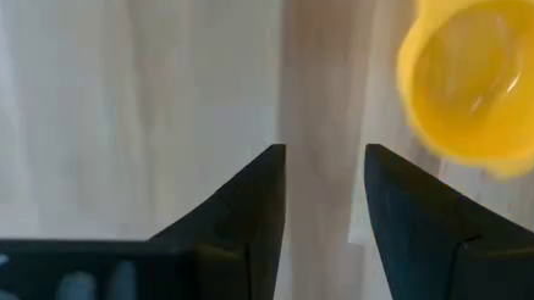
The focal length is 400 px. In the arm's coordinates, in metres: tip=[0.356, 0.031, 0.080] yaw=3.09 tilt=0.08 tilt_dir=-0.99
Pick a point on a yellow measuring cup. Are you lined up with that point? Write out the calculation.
Yellow measuring cup: pixel (502, 54)
Going straight down, the gripper lands at: (324, 82)
Error right in the picture: about 0.082 m
Error up in the picture: about 0.015 m
Picture right, in the arm's axes = (cos(yaw), sin(yaw)) = (cos(3.09), sin(3.09)) = (-0.999, 0.052)
Picture up, in the arm's axes = (-sin(yaw), cos(yaw)) = (-0.052, -0.999)
Move = error right * picture right + error up * picture up = 0.082 * (-0.999, 0.052) + 0.015 * (-0.052, -0.999) = (-0.083, -0.011) m
Goal = tip + move = (0.356, 0.031) + (-0.083, -0.011) = (0.273, 0.020) m
Distance to move = sqrt((-0.083)^2 + (-0.011)^2) = 0.084 m
Lined up (within 0.02 m)? 0.084 >= 0.02, so no
